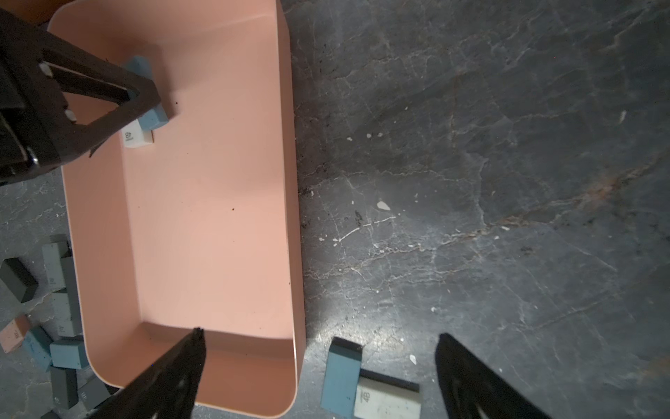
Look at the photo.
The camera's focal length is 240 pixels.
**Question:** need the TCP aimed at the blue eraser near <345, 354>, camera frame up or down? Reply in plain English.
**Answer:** It has to go down to point at the blue eraser near <345, 354>.

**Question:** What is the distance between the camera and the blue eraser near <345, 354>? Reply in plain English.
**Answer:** The blue eraser near <345, 354> sits about 17.8 centimetres away.

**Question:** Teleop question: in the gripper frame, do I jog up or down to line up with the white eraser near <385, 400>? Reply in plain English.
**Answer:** To aim directly at the white eraser near <385, 400>, the end effector must shift, in its own frame, down.

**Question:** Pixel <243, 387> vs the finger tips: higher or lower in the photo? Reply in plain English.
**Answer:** In the photo, pixel <243, 387> appears lower than the finger tips.

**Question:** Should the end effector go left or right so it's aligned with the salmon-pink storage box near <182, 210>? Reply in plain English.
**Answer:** Left, no doubt.

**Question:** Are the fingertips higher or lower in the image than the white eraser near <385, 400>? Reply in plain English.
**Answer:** The fingertips are higher in the image.

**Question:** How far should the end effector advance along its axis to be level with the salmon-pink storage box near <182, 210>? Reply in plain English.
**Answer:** The salmon-pink storage box near <182, 210>: 12.1 centimetres.

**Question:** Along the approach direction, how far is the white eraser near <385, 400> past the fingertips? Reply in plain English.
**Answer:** 3.3 centimetres forward.

